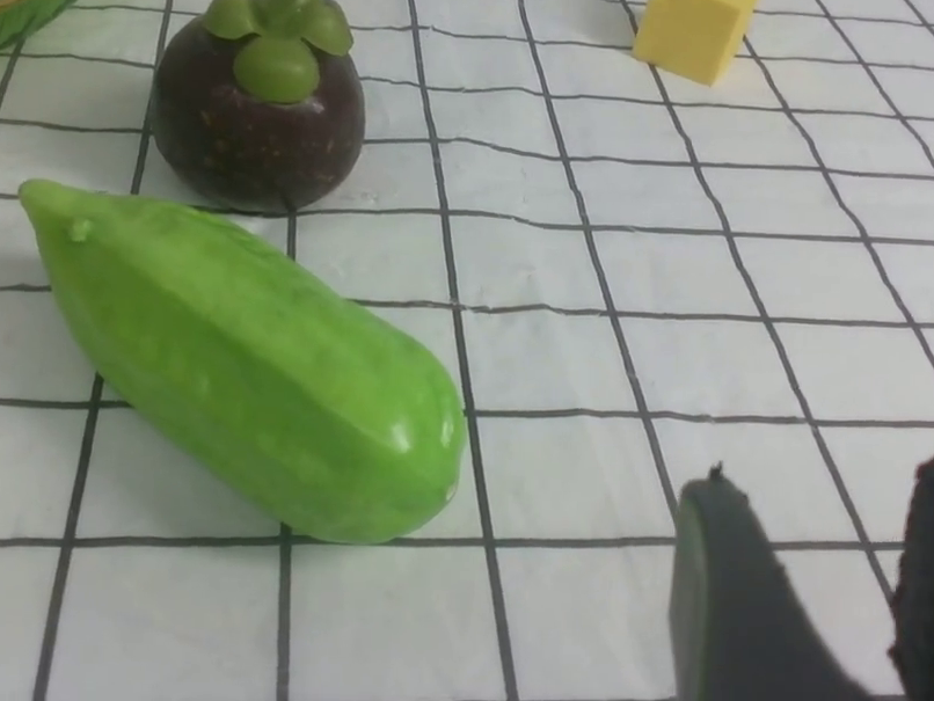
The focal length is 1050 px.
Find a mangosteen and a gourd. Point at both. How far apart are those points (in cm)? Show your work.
Mangosteen: at (258, 99), depth ≈ 30.1 cm
Gourd: at (245, 366), depth ≈ 22.4 cm
Gap in the image plane ≈ 7.3 cm
Depth gap = 30.1 - 22.4 = 7.7 cm
Total distance = √(gap in the image plane² + depth gap²) = √(7.3² + 7.7²) = 10.6 cm
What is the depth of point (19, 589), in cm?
23.2
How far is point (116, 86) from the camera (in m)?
0.375
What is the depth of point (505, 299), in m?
0.321
